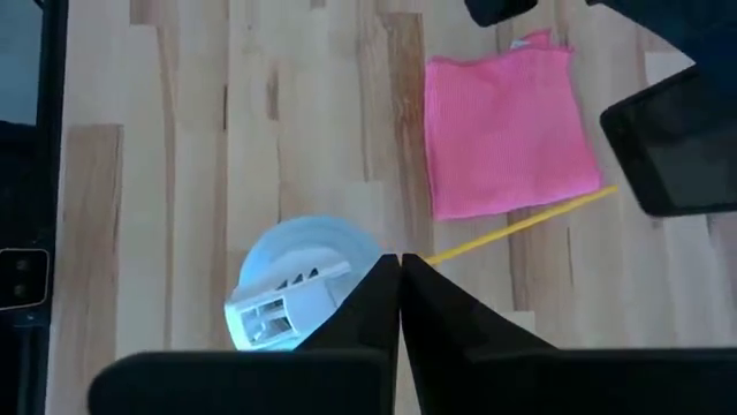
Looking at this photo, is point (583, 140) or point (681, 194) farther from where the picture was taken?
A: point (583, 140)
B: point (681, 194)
A
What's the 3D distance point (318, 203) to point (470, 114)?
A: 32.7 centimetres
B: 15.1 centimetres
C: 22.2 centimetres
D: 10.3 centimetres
B
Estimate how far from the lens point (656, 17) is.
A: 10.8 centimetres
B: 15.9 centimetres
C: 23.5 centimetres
B
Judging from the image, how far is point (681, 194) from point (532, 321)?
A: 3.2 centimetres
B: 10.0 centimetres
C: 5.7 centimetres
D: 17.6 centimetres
D
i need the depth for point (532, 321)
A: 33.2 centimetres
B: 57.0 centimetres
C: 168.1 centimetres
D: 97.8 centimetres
A
